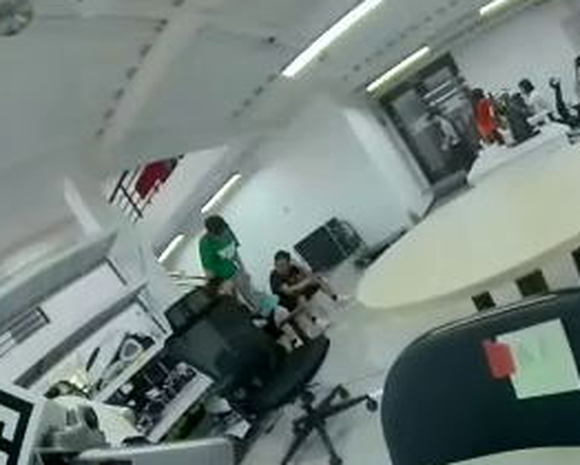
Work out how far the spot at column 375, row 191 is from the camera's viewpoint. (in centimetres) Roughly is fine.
Around 544 cm
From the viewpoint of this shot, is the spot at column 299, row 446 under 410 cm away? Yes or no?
Yes
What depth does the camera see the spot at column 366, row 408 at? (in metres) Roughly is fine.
Around 1.70 m
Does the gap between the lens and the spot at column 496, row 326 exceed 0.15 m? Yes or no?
Yes
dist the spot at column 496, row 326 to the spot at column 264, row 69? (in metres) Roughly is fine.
Around 4.53 m
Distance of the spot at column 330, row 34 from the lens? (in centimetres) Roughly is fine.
Around 337 cm
